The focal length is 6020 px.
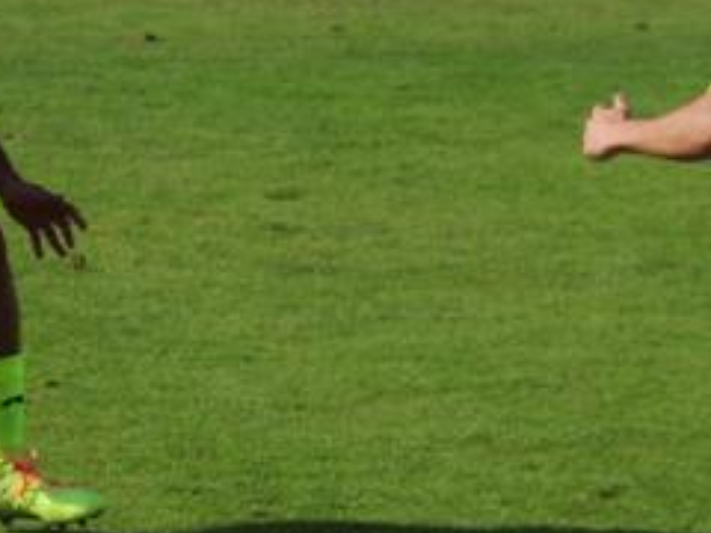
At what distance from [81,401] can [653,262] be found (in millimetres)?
4640

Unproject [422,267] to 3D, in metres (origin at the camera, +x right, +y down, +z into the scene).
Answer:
(0.26, 0.01, 23.73)

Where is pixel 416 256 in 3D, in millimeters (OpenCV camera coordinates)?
(243, -41, 24093)

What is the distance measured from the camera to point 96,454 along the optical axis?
18.9 m

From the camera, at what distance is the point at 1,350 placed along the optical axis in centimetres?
1742

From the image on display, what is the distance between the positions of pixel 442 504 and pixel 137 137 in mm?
10451

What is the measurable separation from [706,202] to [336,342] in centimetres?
520

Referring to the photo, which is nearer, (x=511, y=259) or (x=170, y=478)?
(x=170, y=478)

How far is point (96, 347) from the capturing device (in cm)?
2139

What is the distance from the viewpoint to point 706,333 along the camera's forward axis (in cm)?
2201

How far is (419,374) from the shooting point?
2072 centimetres

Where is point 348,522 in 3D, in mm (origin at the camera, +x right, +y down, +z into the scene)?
(-22, 747, 17564)

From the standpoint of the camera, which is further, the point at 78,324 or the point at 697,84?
the point at 697,84

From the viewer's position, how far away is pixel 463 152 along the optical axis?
27793mm

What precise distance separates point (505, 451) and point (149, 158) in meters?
8.49

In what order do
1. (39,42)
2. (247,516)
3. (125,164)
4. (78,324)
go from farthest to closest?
(39,42) > (125,164) > (78,324) > (247,516)

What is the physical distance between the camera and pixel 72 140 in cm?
2790

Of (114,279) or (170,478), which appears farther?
(114,279)

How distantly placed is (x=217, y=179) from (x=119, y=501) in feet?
28.6

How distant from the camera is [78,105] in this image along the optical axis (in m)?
29.4

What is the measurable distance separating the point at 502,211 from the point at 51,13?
8970 millimetres

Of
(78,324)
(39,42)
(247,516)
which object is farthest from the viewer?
(39,42)

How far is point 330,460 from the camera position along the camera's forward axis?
18800 mm
